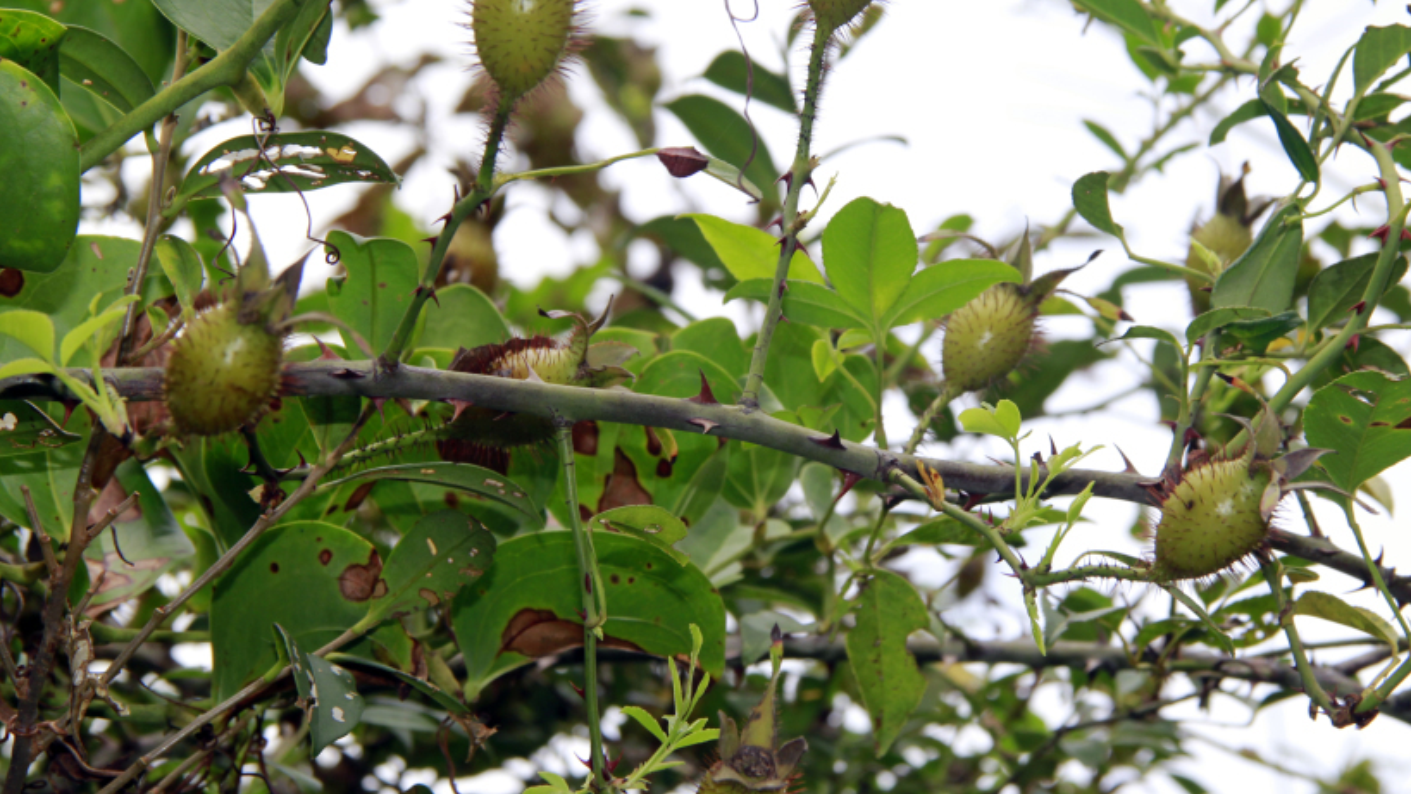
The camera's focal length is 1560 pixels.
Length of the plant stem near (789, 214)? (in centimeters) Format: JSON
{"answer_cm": 7.7}
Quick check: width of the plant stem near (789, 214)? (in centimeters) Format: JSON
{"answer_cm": 0.3}
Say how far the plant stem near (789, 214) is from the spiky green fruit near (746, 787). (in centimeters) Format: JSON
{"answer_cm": 11.6}
